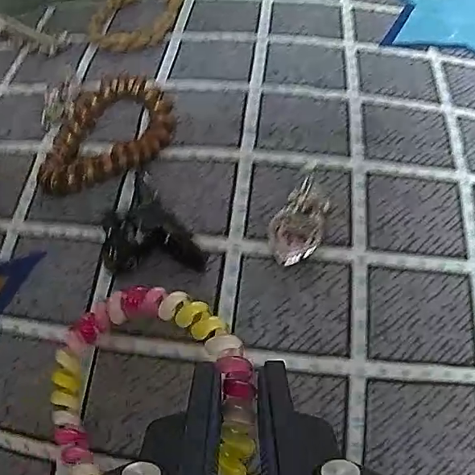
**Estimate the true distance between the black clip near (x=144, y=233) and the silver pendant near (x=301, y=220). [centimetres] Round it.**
approx. 5 cm

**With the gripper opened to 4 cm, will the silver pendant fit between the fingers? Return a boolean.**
true

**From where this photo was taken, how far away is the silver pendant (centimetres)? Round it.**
approx. 17 cm

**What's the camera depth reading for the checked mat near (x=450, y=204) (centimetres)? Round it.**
approx. 17 cm

